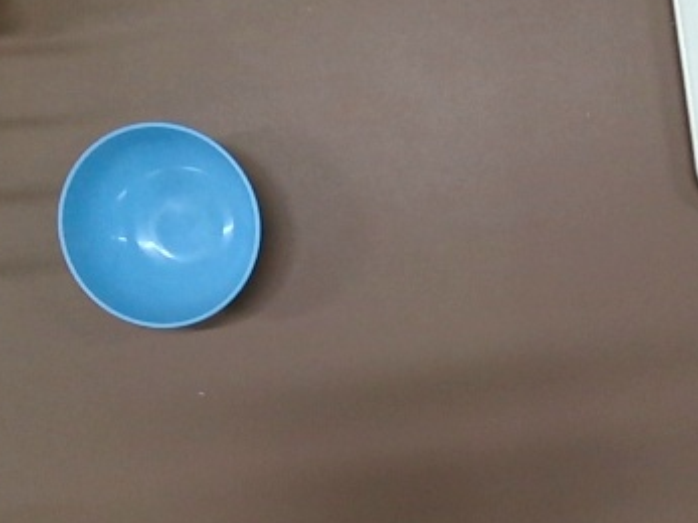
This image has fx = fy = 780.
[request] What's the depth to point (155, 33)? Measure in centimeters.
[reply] 57.5 centimeters.
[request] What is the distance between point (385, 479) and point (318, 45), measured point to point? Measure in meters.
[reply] 0.315 meters.
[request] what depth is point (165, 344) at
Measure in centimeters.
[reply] 58.5 centimeters.
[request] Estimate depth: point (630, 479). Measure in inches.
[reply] 21.4 inches.
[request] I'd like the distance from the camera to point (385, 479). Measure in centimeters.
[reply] 56.7 centimeters.
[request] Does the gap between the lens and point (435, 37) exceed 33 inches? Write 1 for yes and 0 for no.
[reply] 0
